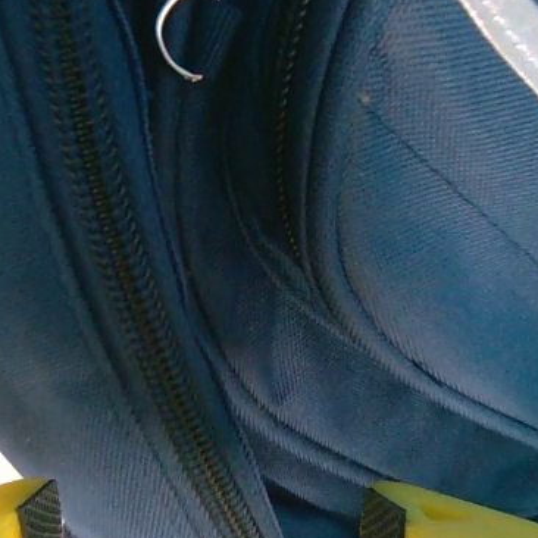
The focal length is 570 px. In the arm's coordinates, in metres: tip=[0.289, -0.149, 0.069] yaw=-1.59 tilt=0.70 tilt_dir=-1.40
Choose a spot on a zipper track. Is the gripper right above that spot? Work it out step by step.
Zipper track: at (156, 388)
Going straight down, the gripper lands at: (160, 469)
Gap right in the picture ≈ 0.001 m
Gap up in the picture ≈ 0.016 m
Picture right, in the arm's axes = (cos(yaw), sin(yaw)) = (cos(-1.59), sin(-1.59)) = (-0.019, -1.000)
Picture up, in the arm's axes = (-sin(yaw), cos(yaw)) = (1.000, -0.019)
Move = gap right × picture right + gap up × picture up = 0.001 × (-0.019, -1.000) + 0.016 × (1.000, -0.019) = (0.016, -0.001) m
New position = tip + move = (0.289, -0.149) + (0.016, -0.001) = (0.305, -0.150) m
Distance to move = √(0.016² + (-0.001)²) = 0.016 m
Lined up (within 0.02 m)? 0.016 < 0.02, so yes
